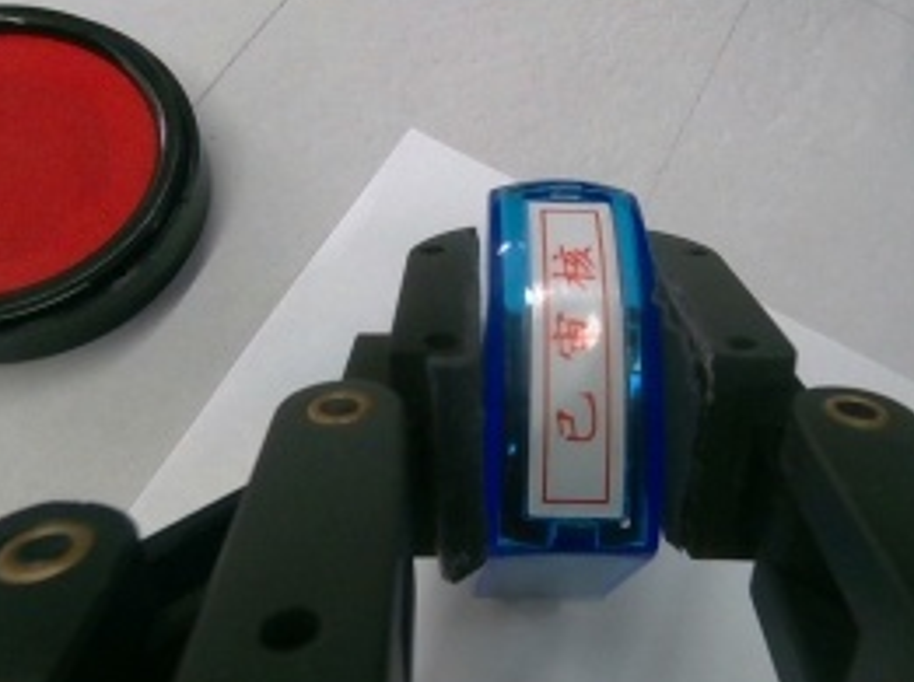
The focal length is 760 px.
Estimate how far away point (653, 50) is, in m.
0.174
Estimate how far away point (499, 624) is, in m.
0.125
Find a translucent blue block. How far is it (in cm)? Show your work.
Pixel: (572, 424)
Edges: (487, 387), (658, 392)
Size in the image = √((658 − 487)² + (392 − 387)²) = 171 px
Actual size ≈ 2.0 cm
Depth = focal length × actual size ÷ size in the image = 760 × 2.0 ÷ 171 = 8.9 cm
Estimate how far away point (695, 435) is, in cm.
8.3
